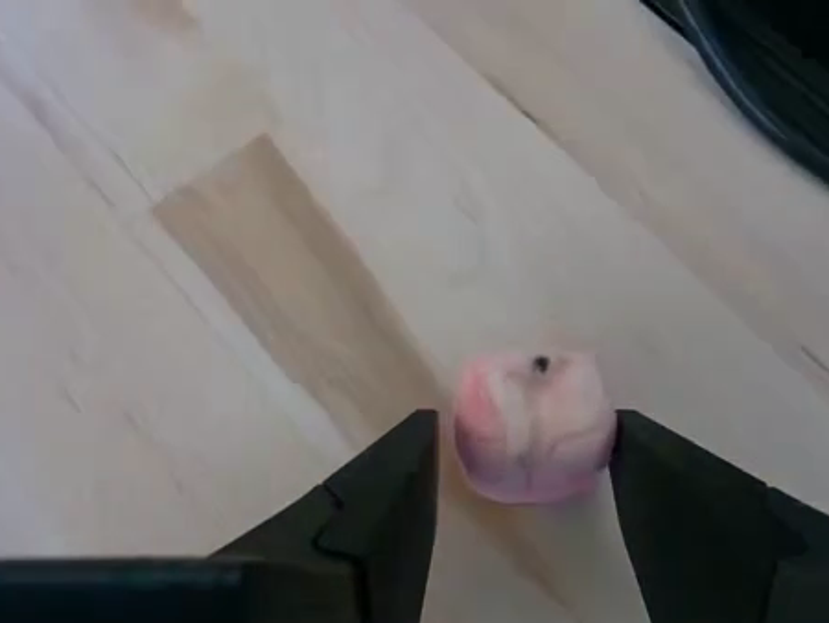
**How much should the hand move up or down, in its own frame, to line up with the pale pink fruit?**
8 millimeters up

